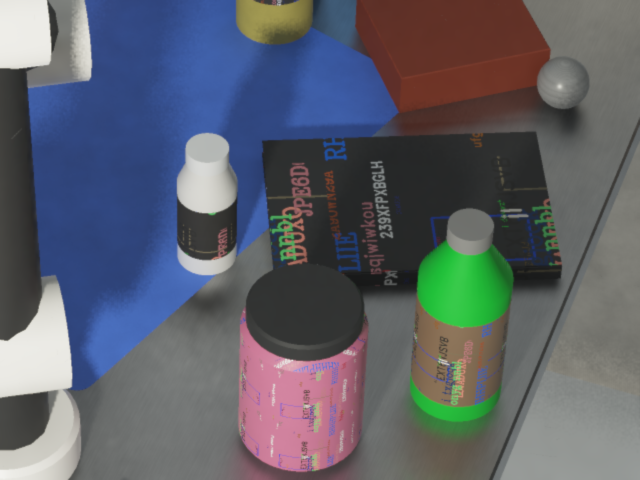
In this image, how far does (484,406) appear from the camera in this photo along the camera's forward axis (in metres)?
1.977

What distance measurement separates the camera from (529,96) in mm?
2213

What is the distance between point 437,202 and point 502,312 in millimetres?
208

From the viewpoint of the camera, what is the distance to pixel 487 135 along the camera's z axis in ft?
7.091

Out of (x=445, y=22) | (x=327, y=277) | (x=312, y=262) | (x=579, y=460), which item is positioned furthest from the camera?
(x=579, y=460)

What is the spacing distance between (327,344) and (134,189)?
1.057 feet

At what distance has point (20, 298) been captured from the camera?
1817 millimetres

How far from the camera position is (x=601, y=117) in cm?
219.9

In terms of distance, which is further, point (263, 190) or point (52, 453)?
point (263, 190)

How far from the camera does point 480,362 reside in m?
1.940

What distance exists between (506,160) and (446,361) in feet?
0.832

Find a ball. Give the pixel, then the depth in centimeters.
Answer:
(563,82), 217.6 centimeters

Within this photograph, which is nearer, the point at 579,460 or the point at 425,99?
the point at 425,99

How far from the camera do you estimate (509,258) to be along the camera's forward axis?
6.795 feet

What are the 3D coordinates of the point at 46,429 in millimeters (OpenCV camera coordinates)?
(-181, 125, 1916)

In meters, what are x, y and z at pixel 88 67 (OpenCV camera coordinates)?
(-0.151, -0.112, 1.889)

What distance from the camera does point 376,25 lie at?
2.211 metres

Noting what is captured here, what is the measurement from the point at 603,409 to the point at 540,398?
0.065 meters
